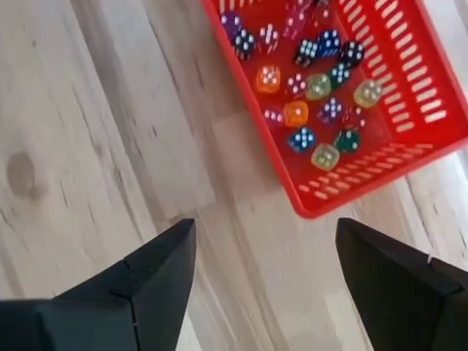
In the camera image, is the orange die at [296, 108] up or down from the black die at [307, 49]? down
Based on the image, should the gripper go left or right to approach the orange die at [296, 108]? right
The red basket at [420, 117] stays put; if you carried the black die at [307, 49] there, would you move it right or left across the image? right
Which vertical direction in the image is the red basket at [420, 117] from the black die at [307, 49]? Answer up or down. down
